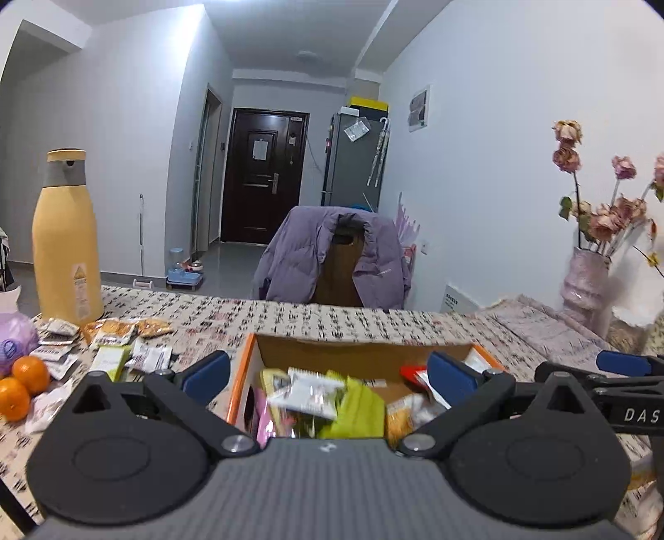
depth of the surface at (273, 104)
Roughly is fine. 163 inches
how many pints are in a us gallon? there are 8 pints in a us gallon.
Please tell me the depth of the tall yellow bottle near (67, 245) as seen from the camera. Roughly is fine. 15 inches
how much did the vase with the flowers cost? can't tell from the photo
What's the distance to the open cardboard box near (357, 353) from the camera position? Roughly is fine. 16 inches
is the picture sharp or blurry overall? mostly sharp and clear
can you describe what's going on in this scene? a black gripper is facing a table covered with a patterned cloth, with an open box of snack packets in front of it. there are also oranges, loose packets, a tall yellow flask and a vase of flowers around the table. behind it is a chair with a puffy jacket over it, and a dark door at the far end of the white-walled room.
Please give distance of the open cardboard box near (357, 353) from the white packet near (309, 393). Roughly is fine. 6 inches
